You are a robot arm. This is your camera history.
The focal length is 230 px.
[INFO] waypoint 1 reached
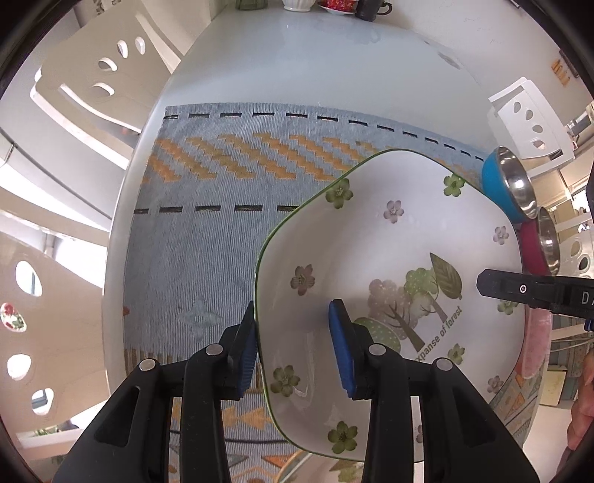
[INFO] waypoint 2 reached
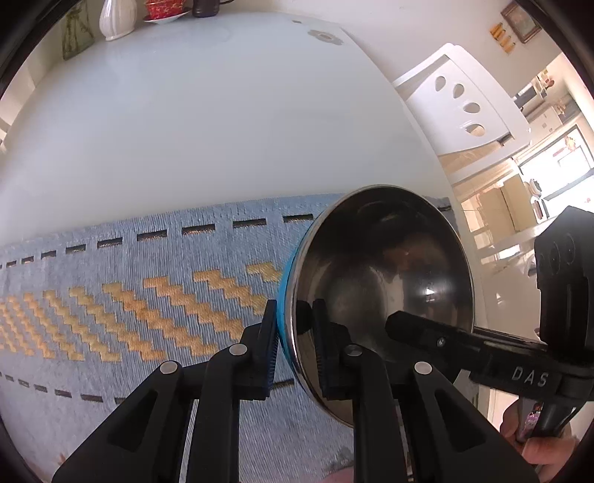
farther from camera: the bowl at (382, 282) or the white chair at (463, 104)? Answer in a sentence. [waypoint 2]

The farther one is the white chair.

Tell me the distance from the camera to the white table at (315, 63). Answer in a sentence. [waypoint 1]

That's 0.278 m.

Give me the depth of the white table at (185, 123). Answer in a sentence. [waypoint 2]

It's 0.183 m away.

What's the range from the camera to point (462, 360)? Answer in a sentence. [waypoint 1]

It's 0.118 m away.

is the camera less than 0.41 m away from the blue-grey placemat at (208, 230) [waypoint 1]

yes

